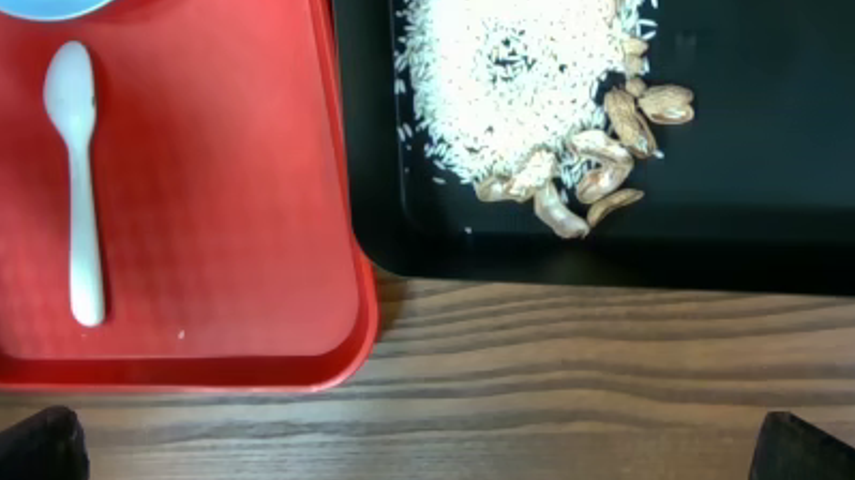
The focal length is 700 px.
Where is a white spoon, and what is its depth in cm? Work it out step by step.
Pixel: (69, 86)
Edge pixels: (68, 43), (80, 322)
Span in the image = sqrt((80 - 68)^2 + (322 - 43)^2) = 279 px
Real span ≈ 15.7 cm
Depth = focal length * real span / span in the image = 700 * 15.7 / 279 = 39.4 cm
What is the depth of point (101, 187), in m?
0.38
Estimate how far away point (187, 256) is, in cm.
37.3
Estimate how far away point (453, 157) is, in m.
0.31
